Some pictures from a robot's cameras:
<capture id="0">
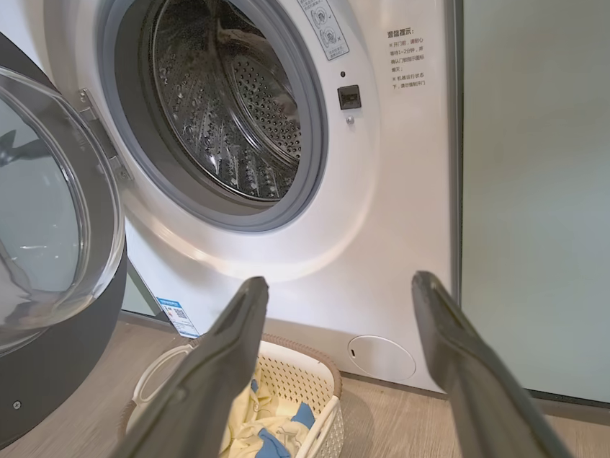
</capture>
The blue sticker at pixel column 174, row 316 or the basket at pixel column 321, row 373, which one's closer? The basket.
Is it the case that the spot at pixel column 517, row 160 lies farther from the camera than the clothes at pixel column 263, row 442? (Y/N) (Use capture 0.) N.
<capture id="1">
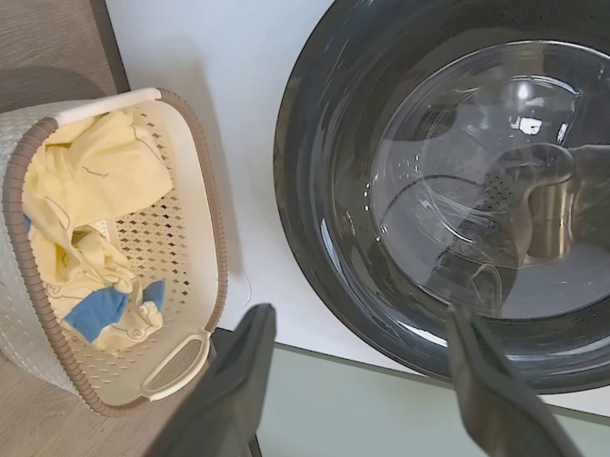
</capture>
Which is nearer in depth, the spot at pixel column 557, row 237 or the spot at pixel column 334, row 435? The spot at pixel column 557, row 237.
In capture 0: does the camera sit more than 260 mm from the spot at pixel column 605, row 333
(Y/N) Y.
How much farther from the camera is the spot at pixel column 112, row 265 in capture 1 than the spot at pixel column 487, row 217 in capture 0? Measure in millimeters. 149 mm.
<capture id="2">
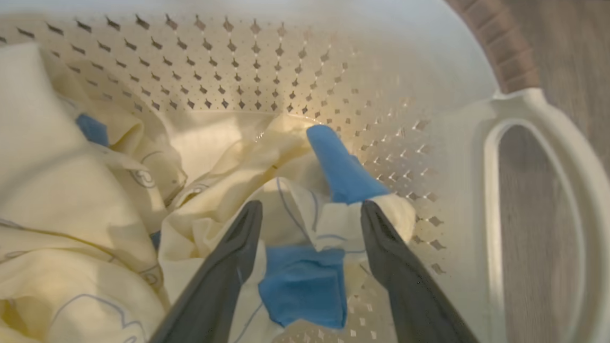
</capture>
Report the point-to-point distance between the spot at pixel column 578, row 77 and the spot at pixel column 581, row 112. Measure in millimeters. 46 mm.
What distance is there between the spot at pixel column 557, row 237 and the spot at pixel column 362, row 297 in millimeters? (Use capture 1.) 231 mm.
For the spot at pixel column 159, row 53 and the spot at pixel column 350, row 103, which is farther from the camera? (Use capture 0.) The spot at pixel column 159, row 53.
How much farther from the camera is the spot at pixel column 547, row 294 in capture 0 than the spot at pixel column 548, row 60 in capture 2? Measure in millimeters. 57 mm.
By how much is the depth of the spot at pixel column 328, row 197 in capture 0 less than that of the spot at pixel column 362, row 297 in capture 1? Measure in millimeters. 100 mm.
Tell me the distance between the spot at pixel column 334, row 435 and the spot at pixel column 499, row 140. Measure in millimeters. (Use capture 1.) 604 mm.
